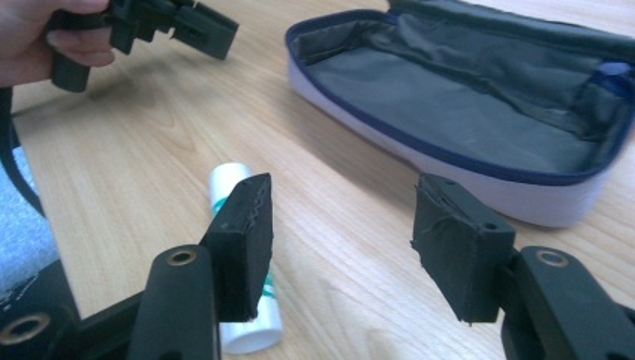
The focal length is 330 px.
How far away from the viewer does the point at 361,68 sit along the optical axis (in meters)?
0.268

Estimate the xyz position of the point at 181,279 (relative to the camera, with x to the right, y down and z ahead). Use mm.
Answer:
(-25, 19, 61)

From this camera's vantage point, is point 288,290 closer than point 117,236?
Yes

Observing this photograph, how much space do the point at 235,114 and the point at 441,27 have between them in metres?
0.181

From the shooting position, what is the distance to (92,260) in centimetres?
18.2

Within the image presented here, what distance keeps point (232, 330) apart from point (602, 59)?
253 mm

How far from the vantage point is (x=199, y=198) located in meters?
0.205

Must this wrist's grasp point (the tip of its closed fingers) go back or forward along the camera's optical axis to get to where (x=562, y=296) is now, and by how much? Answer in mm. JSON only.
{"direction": "back", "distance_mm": 57}

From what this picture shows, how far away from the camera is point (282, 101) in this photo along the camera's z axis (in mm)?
266

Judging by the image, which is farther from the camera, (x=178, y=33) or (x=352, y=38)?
(x=352, y=38)

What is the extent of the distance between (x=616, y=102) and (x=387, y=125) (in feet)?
0.436

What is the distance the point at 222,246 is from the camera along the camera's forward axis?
0.070m

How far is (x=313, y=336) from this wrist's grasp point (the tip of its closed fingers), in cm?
7.2

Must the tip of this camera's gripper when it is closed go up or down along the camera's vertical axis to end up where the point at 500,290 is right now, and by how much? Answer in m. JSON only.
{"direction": "down", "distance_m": 0.018}

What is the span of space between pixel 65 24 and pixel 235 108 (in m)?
0.131

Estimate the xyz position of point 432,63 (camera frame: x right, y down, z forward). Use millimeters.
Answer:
(91, -92, 257)

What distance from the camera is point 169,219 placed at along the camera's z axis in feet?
0.643

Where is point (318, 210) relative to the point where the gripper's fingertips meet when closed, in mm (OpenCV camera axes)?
(-8, 12, 78)

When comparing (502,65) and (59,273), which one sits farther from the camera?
(59,273)

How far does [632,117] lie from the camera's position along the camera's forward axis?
157mm

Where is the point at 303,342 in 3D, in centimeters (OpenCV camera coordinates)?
(-0.6, 7.2, 14.4)

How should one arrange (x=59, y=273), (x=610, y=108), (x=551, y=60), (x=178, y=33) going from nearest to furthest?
(x=610, y=108) < (x=551, y=60) < (x=178, y=33) < (x=59, y=273)

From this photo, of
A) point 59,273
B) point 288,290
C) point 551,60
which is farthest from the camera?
point 59,273

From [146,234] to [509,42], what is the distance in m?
0.274

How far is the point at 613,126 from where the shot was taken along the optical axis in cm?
17.5

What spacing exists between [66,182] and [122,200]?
0.174 ft

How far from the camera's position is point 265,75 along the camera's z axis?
0.968 feet
